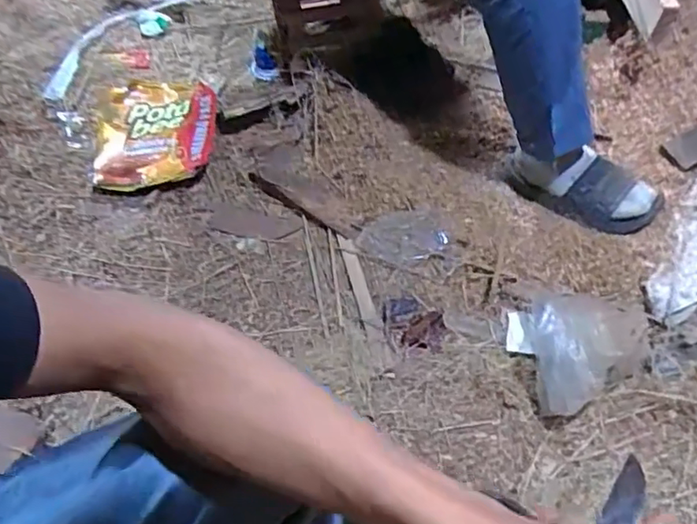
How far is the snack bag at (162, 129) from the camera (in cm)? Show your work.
Edges: (96, 135), (215, 135)
Physical size ≈ 22.6 cm
Size in the image = 215 - 96 = 119 px
Focal length ≈ 620 px
Distance from the camera = focal length * physical size / size in the image = 620 * 22.6 / 119 = 117.7 cm
